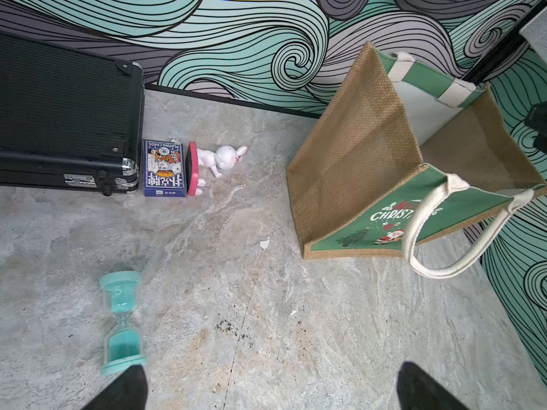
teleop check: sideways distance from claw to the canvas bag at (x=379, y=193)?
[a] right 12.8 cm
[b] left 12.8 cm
[a]

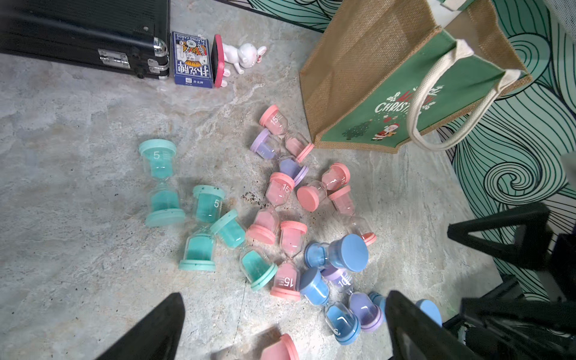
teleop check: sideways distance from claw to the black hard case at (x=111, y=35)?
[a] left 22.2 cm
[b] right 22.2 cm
[a]

